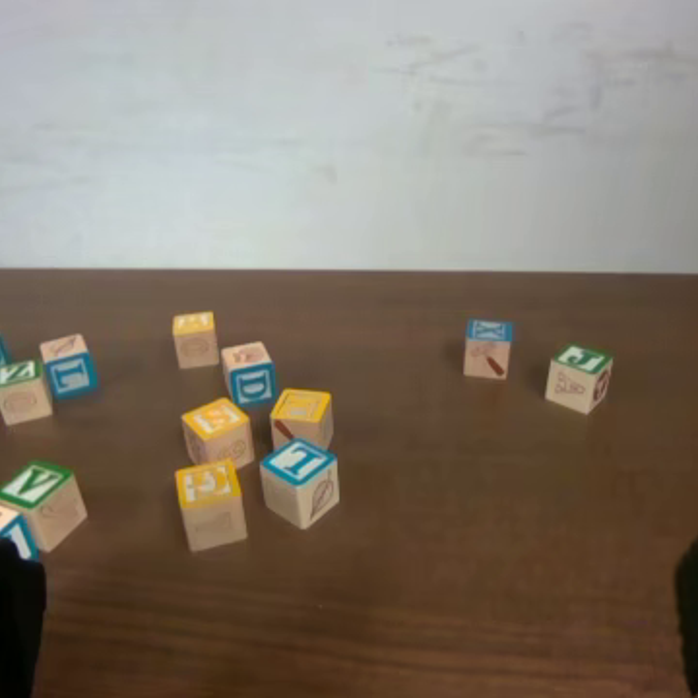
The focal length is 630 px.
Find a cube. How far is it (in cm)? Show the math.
Pixel: (301, 466)
Edge pixels: (271, 510), (329, 452)
Apparent size = √((329 - 271)² + (510 - 452)²) = 82 px
Actual size ≈ 4.4 cm
Depth = focal length · actual size / apparent size = 630 · 4.4 / 82 = 33.8 cm
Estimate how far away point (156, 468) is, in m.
0.380
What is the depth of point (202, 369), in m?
0.477
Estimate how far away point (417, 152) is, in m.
0.568
